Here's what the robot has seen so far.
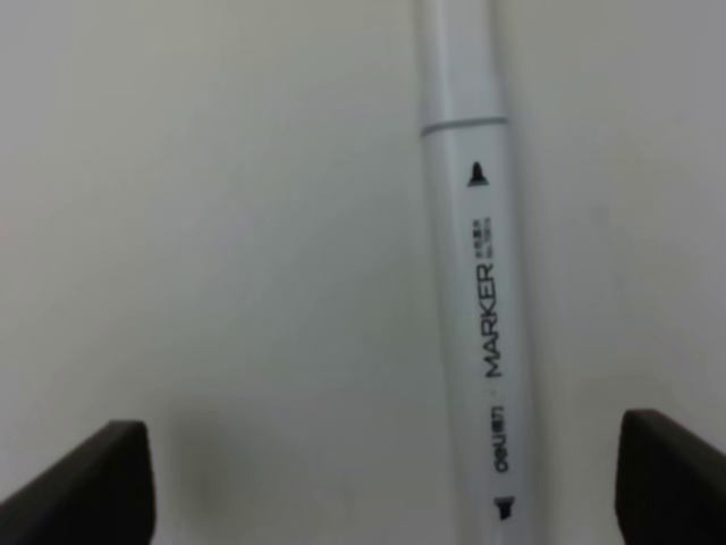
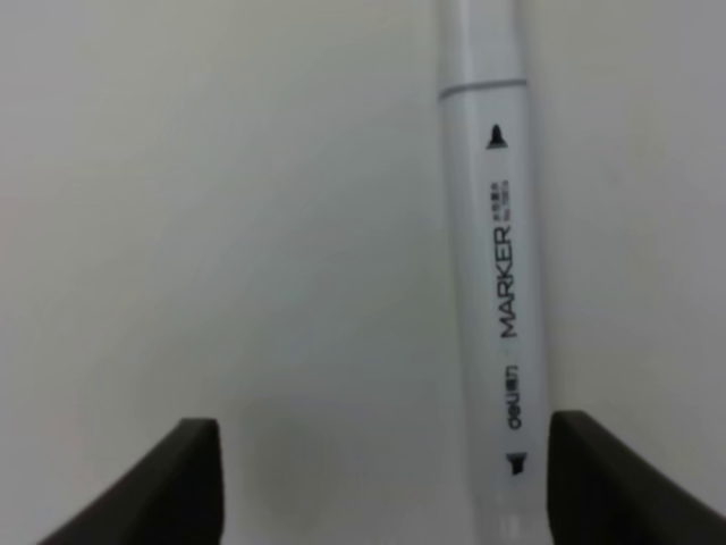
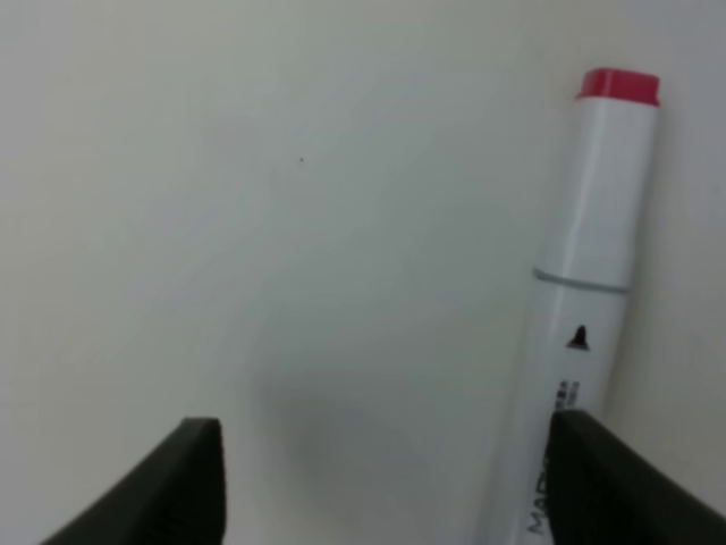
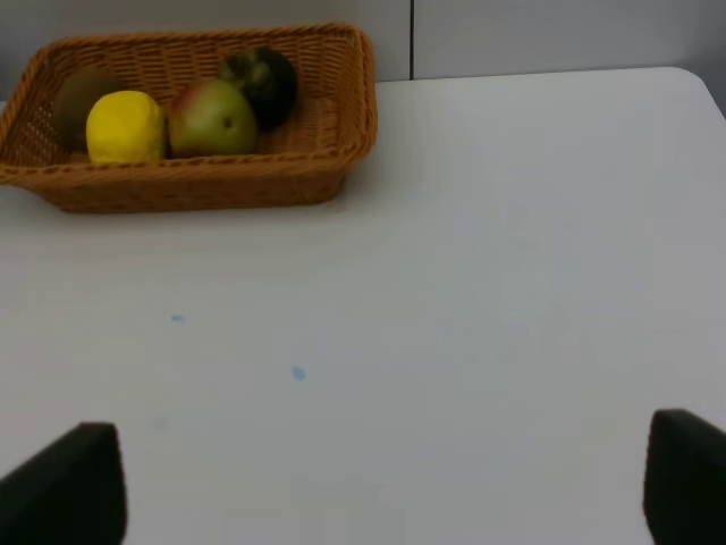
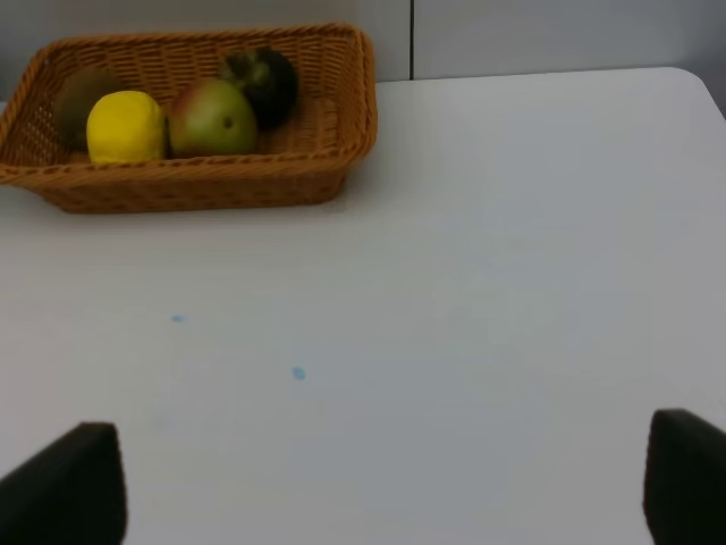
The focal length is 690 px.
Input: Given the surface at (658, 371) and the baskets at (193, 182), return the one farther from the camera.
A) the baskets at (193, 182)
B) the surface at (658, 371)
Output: A)
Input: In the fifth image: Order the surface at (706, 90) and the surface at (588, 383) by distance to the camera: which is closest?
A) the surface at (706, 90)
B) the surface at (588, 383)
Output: B)
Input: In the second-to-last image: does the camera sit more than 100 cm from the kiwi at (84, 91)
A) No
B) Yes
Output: A)
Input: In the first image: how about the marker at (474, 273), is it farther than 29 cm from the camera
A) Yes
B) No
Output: B)
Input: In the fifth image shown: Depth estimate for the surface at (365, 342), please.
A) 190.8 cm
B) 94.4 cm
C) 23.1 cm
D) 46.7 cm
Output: D)
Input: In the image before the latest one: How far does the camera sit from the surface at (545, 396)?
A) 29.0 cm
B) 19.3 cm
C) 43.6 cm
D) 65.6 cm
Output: C)
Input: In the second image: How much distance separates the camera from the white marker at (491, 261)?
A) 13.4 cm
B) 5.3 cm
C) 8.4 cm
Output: A)
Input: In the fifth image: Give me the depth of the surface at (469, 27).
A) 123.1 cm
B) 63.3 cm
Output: B)
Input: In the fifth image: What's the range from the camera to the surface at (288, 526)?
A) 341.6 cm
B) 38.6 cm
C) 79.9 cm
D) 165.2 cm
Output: B)
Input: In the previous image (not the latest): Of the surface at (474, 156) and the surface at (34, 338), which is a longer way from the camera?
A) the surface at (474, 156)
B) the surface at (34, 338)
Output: A)
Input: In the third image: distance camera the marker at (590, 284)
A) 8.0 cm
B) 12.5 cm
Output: B)
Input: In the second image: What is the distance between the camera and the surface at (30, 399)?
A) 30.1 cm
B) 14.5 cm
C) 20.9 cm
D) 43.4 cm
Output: B)
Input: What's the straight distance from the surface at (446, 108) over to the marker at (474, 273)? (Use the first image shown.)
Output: 3.3 cm.
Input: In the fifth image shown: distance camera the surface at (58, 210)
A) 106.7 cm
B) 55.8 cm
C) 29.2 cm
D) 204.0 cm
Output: B)
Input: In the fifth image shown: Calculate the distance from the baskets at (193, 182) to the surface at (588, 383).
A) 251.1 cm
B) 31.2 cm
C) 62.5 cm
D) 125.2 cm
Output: B)
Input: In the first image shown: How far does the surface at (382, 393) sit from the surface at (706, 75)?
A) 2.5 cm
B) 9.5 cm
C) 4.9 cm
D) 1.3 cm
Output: B)
